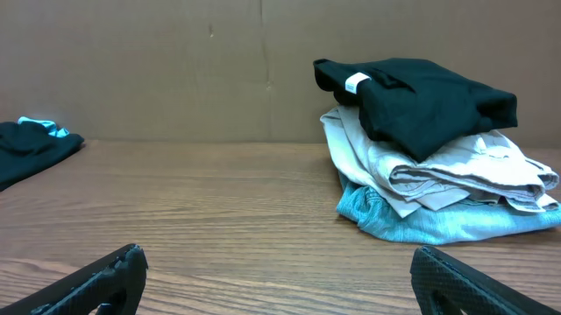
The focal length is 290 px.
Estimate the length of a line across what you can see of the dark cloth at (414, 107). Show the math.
Real span ≈ 23.4 cm
Edge pixels: (314, 68), (478, 132)
Span in the image = √((478 − 314)² + (132 − 68)²) = 176 px
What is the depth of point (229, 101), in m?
0.613
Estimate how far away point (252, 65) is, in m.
0.567
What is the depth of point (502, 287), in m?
0.064
